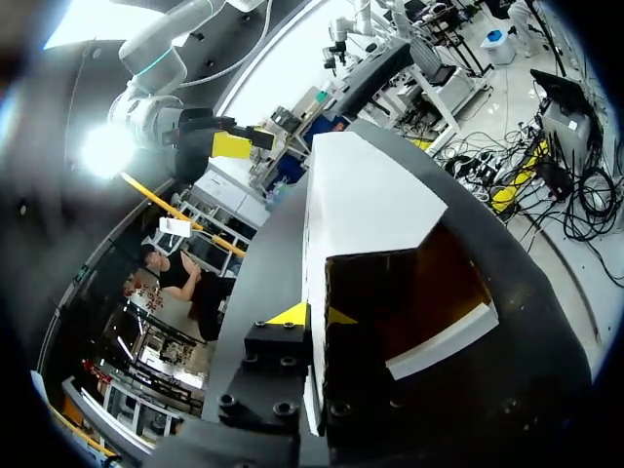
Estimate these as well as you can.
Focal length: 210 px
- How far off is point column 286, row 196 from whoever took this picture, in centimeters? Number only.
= 73.5
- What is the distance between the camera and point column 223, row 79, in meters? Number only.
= 3.330
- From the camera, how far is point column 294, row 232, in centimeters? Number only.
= 43.9
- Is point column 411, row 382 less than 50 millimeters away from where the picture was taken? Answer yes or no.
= No
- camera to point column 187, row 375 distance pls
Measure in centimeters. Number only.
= 313.9
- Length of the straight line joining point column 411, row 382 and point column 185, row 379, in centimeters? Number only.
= 545.3
